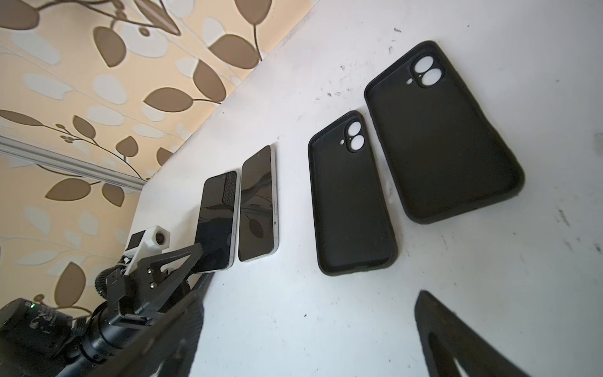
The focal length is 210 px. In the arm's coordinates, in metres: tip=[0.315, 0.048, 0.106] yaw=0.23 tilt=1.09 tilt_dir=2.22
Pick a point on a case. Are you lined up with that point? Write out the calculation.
Case: at (352, 225)
Going straight down, the gripper lands at: (383, 302)
Offset right in the image ≈ -0.016 m
Offset up in the image ≈ 0.059 m
Image right, in the arm's axes = (cos(yaw), sin(yaw)) = (cos(0.23), sin(0.23)) = (0.974, 0.228)
Image up, in the arm's axes = (-sin(yaw), cos(yaw)) = (-0.228, 0.974)
Move = offset right × image right + offset up × image up = -0.016 × (0.974, 0.228) + 0.059 × (-0.228, 0.974) = (-0.029, 0.054) m
New position = tip + move = (0.315, 0.048) + (-0.029, 0.054) = (0.286, 0.102) m
Length of the move = √((-0.029)² + 0.054²) = 0.061 m
Lined up (within 0.02 m)? 0.061 ≥ 0.02, so no
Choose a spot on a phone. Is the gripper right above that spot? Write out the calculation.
Phone: at (258, 220)
Going straight down, the gripper lands at: (383, 302)
Offset right in the image ≈ -0.147 m
Offset up in the image ≈ 0.089 m
Image right, in the arm's axes = (cos(yaw), sin(yaw)) = (cos(0.23), sin(0.23)) = (0.974, 0.228)
Image up, in the arm's axes = (-sin(yaw), cos(yaw)) = (-0.228, 0.974)
Move = offset right × image right + offset up × image up = -0.147 × (0.974, 0.228) + 0.089 × (-0.228, 0.974) = (-0.163, 0.053) m
New position = tip + move = (0.315, 0.048) + (-0.163, 0.053) = (0.152, 0.101) m
Length of the move = √((-0.163)² + 0.053²) = 0.171 m
Lined up (within 0.02 m)? 0.171 ≥ 0.02, so no
